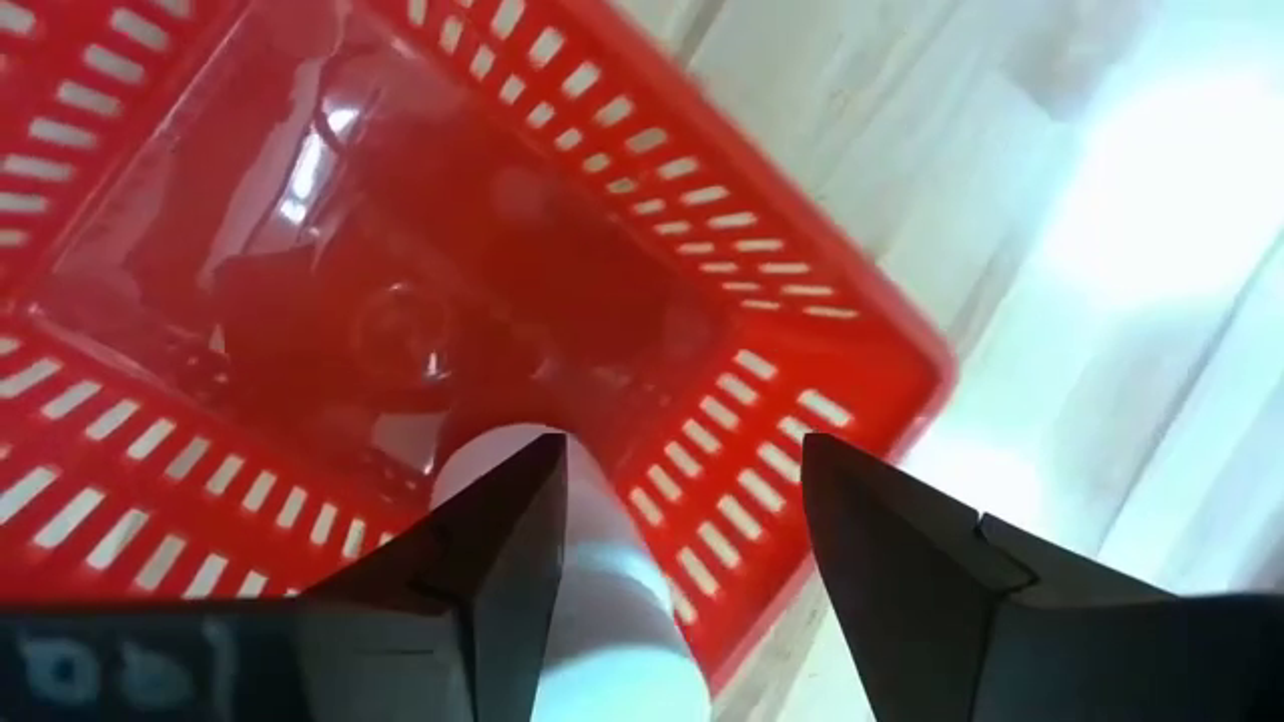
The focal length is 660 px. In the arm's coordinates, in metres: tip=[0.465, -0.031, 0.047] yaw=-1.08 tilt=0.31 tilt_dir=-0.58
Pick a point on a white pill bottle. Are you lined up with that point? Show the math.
White pill bottle: pixel (570, 582)
Going straight down, the gripper lands at: (622, 392)
Gap right in the image ~ -0.025 m
Gap up in the image ~ -0.008 m
Image right, in the arm's axes = (cos(yaw), sin(yaw)) = (cos(-1.08), sin(-1.08)) = (0.471, -0.882)
Image up, in the arm's axes = (-sin(yaw), cos(yaw)) = (0.882, 0.471)
Move = gap right * image right + gap up * image up = -0.025 * (0.471, -0.882) + (-0.008) * (0.882, 0.471) = (-0.019, 0.018) m
Goal = tip + move = (0.465, -0.031) + (-0.019, 0.018) = (0.446, -0.013) m
Length of the move = sqrt((-0.019)**2 + 0.018**2) = 0.026 m
Lined up (within 0.02 m)? 0.026 >= 0.02, so no
